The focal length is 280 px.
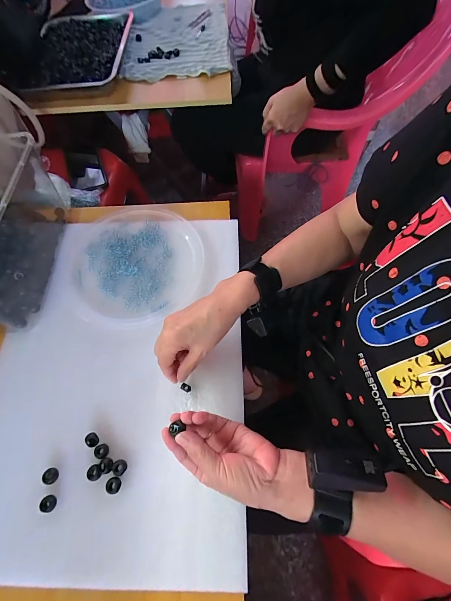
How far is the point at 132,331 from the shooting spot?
442 millimetres

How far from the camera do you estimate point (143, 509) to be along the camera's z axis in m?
0.349

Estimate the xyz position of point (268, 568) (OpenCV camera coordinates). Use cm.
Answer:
(11.6, 71.8, 75.0)

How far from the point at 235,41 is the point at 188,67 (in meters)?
0.848

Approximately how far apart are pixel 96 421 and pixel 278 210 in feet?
3.294

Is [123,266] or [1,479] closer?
[1,479]

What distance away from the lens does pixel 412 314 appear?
24.3 cm

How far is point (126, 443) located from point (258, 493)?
7.65 inches

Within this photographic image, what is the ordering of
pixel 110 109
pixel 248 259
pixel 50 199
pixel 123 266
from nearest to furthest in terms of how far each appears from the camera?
pixel 123 266
pixel 50 199
pixel 110 109
pixel 248 259

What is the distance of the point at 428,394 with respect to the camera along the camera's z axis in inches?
9.08

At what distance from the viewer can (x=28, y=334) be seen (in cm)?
44.4

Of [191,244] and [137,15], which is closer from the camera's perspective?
[191,244]

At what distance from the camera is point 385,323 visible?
0.267 m

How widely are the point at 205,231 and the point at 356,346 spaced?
1.120 feet

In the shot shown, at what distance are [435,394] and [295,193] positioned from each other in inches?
43.13

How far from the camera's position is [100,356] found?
0.421 m

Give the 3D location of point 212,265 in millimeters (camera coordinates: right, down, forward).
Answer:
(-24, -62, 506)

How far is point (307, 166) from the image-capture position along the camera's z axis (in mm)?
836

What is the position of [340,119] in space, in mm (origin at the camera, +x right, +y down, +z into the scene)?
(270, -427, 659)

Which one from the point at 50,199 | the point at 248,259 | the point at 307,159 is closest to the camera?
the point at 50,199

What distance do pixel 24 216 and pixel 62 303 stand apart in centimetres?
21.8

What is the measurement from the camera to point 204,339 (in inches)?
14.07

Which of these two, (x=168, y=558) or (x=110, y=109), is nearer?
(x=168, y=558)
